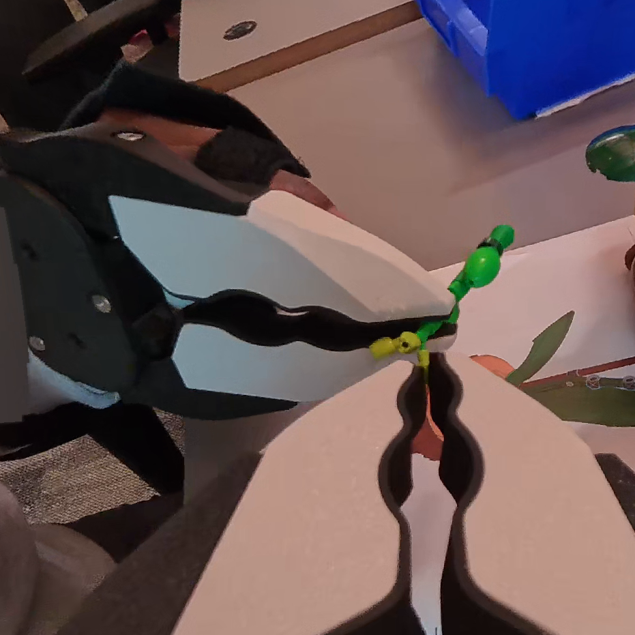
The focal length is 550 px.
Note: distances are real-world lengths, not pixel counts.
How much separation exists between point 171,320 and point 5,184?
2.09 inches

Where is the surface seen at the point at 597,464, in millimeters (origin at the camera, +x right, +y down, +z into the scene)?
(47, 24, 81)

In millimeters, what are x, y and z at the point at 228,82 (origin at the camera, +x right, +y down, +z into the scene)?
(-66, -202, 565)

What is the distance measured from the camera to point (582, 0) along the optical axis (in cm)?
32.0

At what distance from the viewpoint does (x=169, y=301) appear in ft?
0.647

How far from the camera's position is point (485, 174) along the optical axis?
1.167 ft

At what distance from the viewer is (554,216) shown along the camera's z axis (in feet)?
1.008

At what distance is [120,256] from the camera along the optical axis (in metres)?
0.181

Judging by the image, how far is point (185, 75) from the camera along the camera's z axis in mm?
582

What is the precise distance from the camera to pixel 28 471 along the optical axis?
143.7cm

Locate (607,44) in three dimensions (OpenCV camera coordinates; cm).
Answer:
(18.5, -16.8, 34.3)

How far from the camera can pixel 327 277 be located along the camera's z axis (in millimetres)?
144

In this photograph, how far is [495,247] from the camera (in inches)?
6.15
